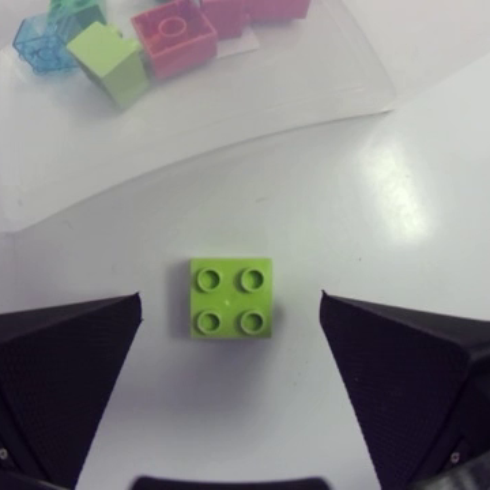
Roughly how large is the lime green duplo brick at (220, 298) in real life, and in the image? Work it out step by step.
Physical size: about 3.0 cm
Edge pixels: (191, 298), (271, 298)
Size in the image = 271 - 191 = 80 px
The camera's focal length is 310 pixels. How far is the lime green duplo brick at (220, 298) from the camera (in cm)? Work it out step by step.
Depth = focal length * physical size / size in the image = 310 * 3.0 / 80 = 11.6 cm
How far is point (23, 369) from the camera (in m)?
0.046
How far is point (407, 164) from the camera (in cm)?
13.8
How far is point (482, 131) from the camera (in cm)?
14.0
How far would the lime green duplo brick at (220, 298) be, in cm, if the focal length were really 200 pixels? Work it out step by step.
Depth = focal length * physical size / size in the image = 200 * 3.0 / 80 = 7.5 cm
